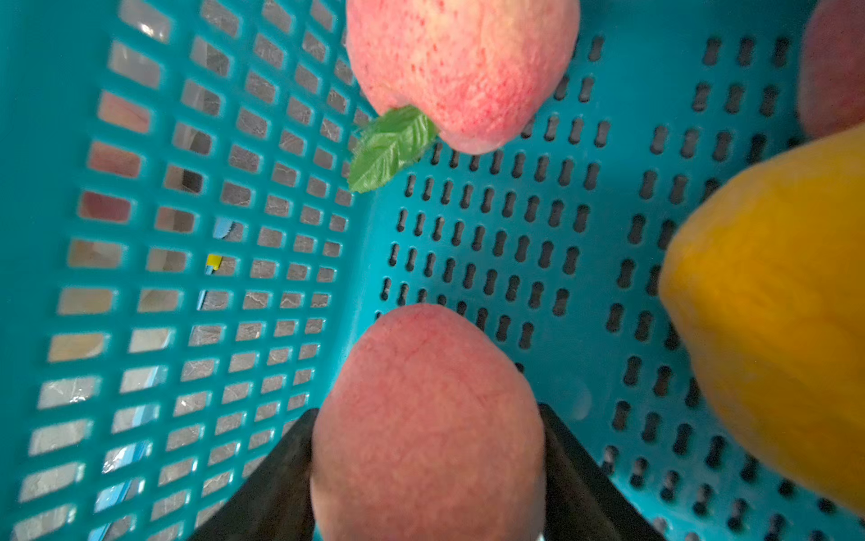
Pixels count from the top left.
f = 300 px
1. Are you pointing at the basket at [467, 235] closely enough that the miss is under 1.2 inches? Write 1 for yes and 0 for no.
0
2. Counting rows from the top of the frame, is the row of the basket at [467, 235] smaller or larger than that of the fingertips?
The row number is smaller for the basket at [467, 235].
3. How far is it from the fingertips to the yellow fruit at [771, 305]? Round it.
The yellow fruit at [771, 305] is 0.09 meters away.
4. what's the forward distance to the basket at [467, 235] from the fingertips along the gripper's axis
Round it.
Roughly 0.06 meters.
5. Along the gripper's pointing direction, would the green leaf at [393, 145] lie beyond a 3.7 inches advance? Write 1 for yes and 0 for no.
0
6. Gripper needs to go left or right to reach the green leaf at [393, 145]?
Left for the green leaf at [393, 145].
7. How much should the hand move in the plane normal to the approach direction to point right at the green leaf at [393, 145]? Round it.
The gripper should go 0.01 meters left and 0.07 meters up.
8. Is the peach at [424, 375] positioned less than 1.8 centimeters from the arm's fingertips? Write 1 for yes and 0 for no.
0
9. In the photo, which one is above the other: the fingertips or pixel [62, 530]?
In the photo, the fingertips are above pixel [62, 530].
